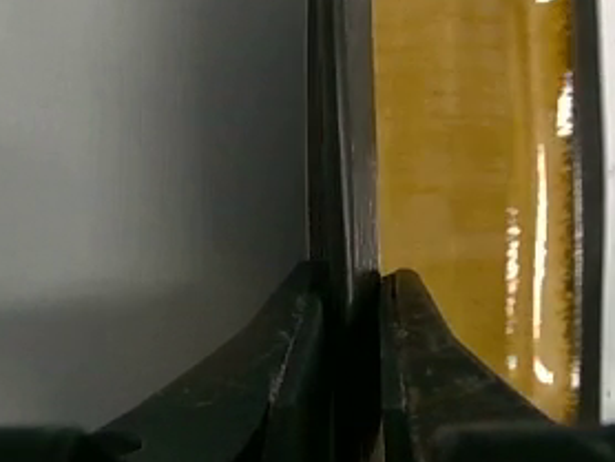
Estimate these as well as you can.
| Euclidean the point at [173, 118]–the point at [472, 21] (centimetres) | 8.0 |
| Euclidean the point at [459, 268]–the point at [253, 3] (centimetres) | 7.8 |
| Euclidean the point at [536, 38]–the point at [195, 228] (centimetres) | 11.6 |
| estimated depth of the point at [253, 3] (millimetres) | 187 |
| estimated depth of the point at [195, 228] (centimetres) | 17.9 |
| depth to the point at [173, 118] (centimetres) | 17.3 |
